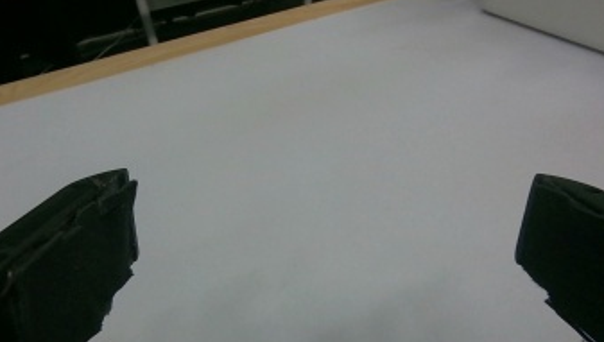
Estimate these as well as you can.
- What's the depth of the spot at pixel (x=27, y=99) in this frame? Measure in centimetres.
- 35.1 cm
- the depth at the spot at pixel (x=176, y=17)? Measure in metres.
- 2.012 m
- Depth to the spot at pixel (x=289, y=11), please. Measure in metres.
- 0.539 m
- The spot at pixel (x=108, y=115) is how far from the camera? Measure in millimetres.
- 327 mm
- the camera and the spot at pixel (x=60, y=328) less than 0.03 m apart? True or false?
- false
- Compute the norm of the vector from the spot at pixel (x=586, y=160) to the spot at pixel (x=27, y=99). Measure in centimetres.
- 46.1 cm
